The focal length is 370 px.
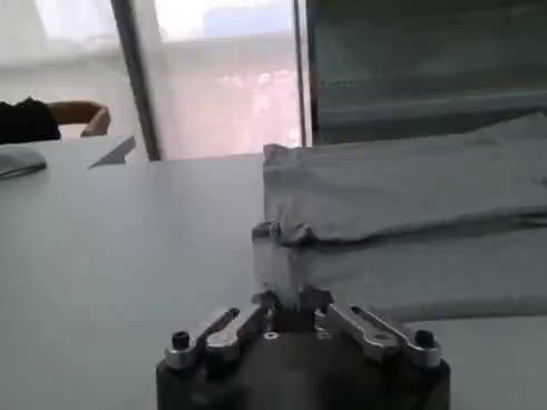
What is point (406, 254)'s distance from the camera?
26.3 centimetres

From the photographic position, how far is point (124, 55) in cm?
153.5

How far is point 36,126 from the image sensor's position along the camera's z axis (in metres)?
1.419

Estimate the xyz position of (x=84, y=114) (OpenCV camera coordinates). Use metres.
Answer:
(-0.773, -0.370, 1.486)

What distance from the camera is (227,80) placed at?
1563mm

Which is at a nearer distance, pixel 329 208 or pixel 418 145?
pixel 329 208

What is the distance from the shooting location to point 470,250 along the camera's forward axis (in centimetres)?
26.3

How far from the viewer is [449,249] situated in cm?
26.6

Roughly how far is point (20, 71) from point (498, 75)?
6.258ft

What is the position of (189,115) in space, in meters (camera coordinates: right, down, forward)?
(-0.374, -0.400, 1.641)

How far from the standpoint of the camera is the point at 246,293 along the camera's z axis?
9.40 inches

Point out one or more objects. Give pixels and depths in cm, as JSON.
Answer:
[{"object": "cloth", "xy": [433, 211], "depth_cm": 31.0}]

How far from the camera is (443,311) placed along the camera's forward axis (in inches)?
8.23

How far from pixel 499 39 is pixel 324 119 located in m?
0.760

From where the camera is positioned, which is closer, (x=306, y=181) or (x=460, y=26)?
(x=306, y=181)

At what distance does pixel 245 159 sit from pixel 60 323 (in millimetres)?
309

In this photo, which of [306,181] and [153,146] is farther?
[153,146]

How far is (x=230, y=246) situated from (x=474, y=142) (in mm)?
352
